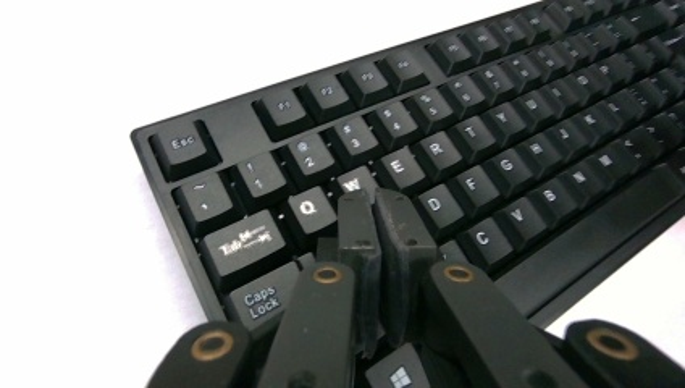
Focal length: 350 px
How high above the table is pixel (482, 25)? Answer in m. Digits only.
0.021
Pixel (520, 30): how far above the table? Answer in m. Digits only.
0.023
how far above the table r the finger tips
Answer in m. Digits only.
0.027
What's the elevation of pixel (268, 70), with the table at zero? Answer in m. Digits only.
0.000
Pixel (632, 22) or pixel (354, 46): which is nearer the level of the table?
pixel (354, 46)
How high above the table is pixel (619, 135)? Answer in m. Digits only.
0.018
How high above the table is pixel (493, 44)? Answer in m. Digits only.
0.024
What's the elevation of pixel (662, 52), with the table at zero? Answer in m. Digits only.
0.022
